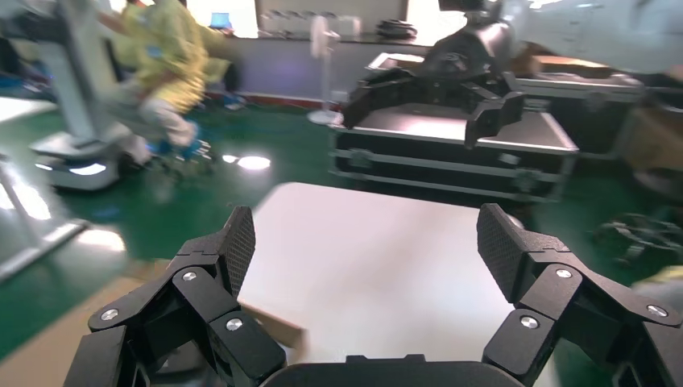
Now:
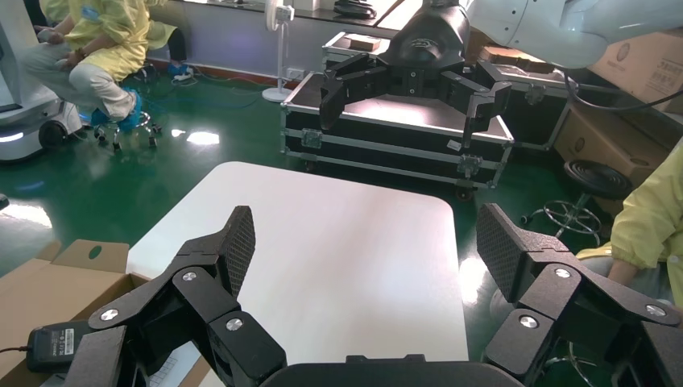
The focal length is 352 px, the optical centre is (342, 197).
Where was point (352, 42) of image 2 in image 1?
[396, 62]
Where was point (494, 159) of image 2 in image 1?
[553, 171]
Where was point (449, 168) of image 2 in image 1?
[503, 182]
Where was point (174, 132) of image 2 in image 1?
[227, 158]
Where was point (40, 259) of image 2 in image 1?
[127, 276]
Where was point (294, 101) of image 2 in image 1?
[344, 124]
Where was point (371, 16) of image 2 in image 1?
[412, 35]
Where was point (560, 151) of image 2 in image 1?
[630, 159]
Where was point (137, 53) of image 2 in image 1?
[194, 85]
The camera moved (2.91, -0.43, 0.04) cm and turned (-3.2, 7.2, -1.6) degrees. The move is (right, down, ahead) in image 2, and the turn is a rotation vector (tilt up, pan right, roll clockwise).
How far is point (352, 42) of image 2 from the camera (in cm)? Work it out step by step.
Same point in image 1: (396, 62)
Lens distortion: small
Corrected for the turn = (396, 62) rotated by (3.2, -7.2, 1.6) degrees = (356, 42)
Parallax in x = 356 - 352 = 4 px, too small to triangulate
Depth by eye ≈ 230.3 cm
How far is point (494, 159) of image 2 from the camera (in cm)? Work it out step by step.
Same point in image 1: (553, 171)
Lens distortion: small
Corrected for the turn = (553, 171) rotated by (3.2, -7.2, 1.6) degrees = (499, 158)
Parallax in x = 499 - 494 = 5 px, too small to triangulate
Depth by eye ≈ 173.6 cm
